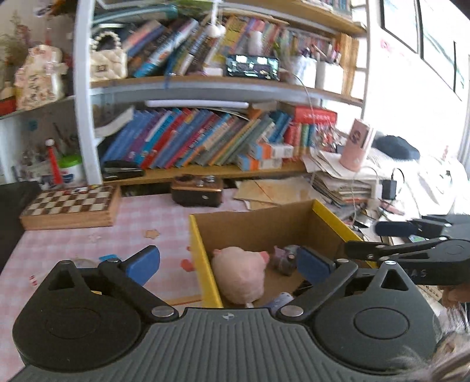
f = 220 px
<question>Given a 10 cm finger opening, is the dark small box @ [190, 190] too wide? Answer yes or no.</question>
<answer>no</answer>
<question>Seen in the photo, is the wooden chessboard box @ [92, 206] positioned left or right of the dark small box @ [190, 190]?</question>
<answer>left</answer>
